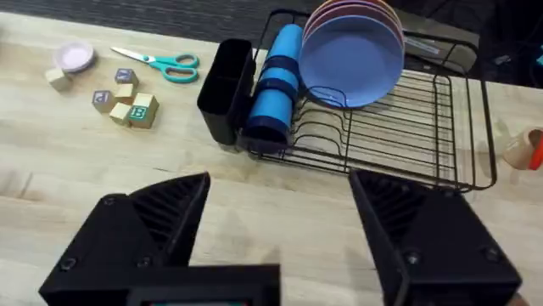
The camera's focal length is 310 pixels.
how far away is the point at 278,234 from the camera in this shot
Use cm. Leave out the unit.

49.8

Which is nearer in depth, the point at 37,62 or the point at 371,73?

point at 371,73

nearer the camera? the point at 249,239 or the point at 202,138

point at 249,239

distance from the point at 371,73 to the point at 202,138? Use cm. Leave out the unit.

32.8

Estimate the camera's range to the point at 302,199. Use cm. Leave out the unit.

52.6

